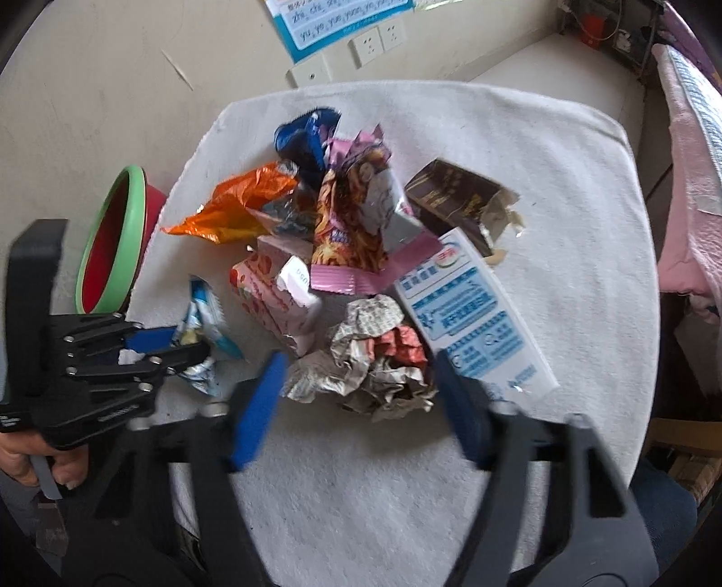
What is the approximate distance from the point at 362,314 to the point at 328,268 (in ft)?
0.12

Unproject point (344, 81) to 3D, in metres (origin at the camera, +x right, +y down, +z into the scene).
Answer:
(-0.033, -0.487, 0.540)

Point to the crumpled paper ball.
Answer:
(374, 356)

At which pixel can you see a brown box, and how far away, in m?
(456, 198), 0.181 m

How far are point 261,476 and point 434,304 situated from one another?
183 mm

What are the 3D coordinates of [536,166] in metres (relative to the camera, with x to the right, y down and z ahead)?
(0.154, -0.101, 0.190)

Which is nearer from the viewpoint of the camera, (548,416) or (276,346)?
(548,416)

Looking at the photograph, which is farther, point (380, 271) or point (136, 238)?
point (136, 238)

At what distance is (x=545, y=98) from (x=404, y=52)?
57.0cm

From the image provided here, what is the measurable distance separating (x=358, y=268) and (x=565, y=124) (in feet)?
0.87

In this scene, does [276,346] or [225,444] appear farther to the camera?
[276,346]

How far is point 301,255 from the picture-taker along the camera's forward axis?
0.527ft

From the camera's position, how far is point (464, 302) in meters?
0.14

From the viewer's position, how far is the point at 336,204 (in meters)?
0.17

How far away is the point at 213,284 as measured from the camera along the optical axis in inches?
8.95

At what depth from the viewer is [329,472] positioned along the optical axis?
0.16 meters

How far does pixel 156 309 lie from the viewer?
0.778 feet

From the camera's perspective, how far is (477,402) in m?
0.08

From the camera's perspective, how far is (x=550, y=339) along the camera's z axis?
0.501ft
